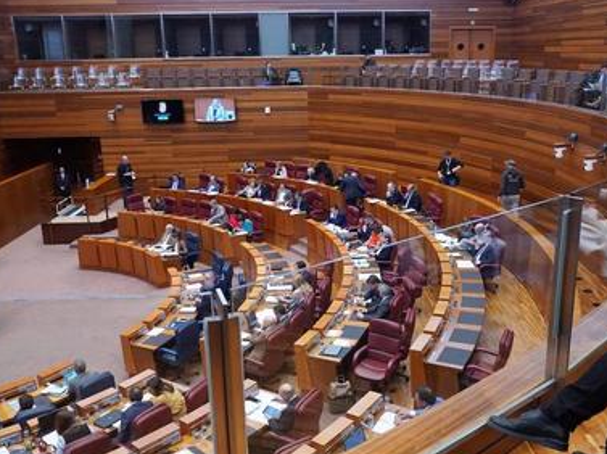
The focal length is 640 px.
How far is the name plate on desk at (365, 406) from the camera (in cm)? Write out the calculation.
Edge pixels: (351, 419), (382, 394)
Actual span ≈ 28.2 cm
Apparent span = √((382 − 351)² + (419 − 394)²) = 40 px
Depth = focal length × actual span ÷ apparent span = 640 × 28.2 ÷ 40 = 451.2 cm
